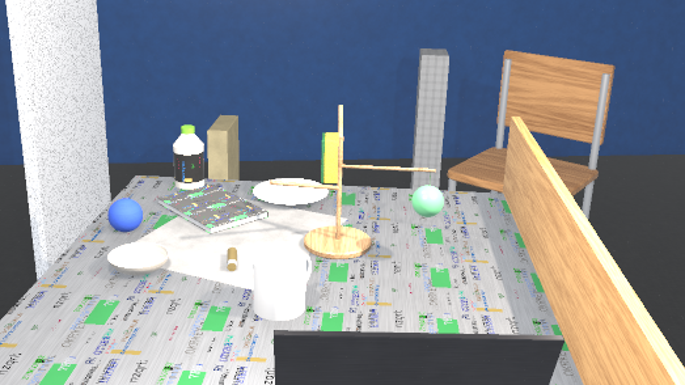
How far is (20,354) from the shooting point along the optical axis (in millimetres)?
1091

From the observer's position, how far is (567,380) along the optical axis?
1.075 metres

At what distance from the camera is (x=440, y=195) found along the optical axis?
1.327 metres

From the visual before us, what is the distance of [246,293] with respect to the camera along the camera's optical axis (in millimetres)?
1279

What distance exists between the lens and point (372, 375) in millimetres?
854

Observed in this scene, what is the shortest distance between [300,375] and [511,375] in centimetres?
23.8

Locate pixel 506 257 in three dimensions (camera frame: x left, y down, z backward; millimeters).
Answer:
(-313, 124, -1448)

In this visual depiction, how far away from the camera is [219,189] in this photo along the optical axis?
1.701 meters

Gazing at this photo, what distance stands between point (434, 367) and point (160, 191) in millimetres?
1025

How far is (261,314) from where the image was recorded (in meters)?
1.207

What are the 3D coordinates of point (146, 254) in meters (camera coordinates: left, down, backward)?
(0.359, 0.114, -1.384)

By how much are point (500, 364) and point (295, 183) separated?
626mm

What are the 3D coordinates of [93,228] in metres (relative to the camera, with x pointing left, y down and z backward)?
(0.496, 0.072, -1.510)

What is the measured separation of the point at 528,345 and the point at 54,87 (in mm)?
1990

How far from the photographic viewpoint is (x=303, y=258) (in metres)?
1.222

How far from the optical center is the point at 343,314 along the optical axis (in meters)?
1.225
